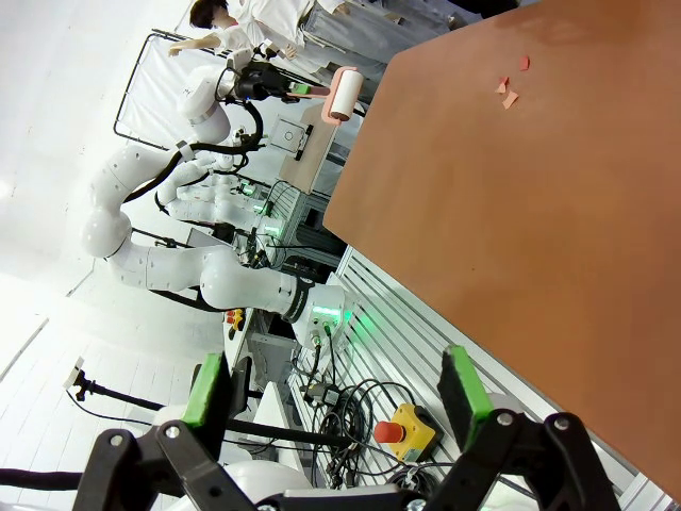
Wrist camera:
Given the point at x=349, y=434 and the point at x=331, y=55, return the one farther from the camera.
the point at x=331, y=55
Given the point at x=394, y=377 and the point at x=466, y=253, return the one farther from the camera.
the point at x=394, y=377
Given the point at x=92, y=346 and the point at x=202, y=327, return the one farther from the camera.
the point at x=202, y=327
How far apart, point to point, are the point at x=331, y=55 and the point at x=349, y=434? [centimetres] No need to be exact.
about 177 centimetres
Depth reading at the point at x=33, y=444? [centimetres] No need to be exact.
about 166 centimetres
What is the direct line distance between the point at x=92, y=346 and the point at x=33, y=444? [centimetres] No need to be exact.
about 122 centimetres
